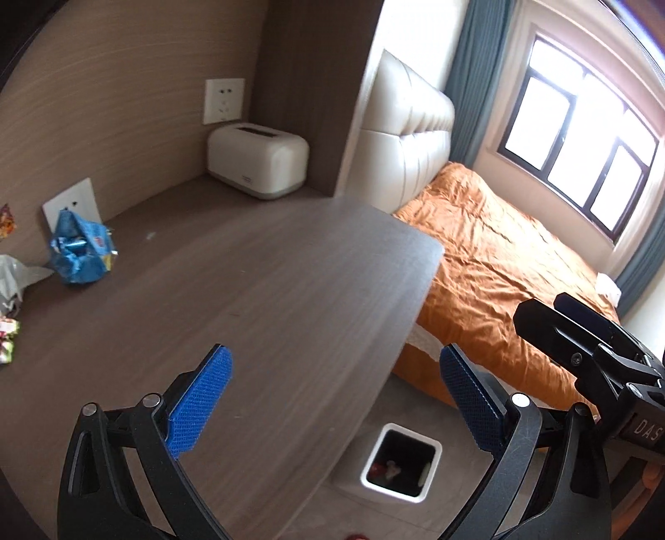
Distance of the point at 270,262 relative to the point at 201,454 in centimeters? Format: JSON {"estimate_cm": 21.2}
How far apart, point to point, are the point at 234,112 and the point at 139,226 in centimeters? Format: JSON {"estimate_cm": 26.9}
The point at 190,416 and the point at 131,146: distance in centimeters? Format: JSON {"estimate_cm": 39.4}
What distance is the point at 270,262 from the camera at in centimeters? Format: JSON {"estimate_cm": 28.7}
